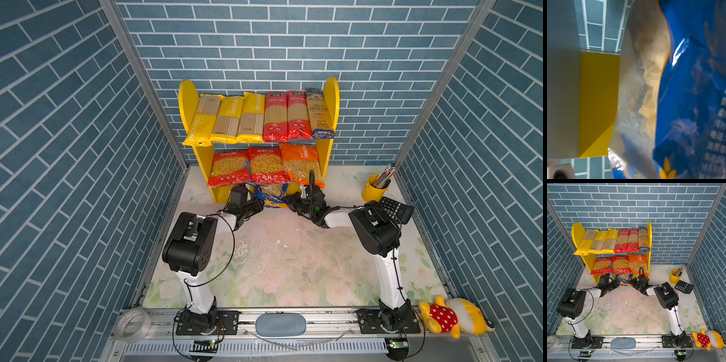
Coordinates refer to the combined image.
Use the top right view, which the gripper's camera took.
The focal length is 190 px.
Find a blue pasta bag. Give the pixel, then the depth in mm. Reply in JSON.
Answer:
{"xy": [699, 46], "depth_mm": 88}

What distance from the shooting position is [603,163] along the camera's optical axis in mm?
617

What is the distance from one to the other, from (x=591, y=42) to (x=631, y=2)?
220mm

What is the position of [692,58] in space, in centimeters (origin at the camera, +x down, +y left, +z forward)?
(-1.4, -2.7, 8.7)

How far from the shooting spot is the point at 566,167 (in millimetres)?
225

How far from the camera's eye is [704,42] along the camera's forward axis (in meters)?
0.088

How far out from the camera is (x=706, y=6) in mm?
90

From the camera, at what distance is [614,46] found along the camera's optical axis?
636mm

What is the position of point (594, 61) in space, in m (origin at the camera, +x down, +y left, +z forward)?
(-0.053, 0.080, 0.431)

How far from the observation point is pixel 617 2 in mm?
449

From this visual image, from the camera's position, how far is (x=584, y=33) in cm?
58.0

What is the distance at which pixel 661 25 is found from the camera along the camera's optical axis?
9.8cm
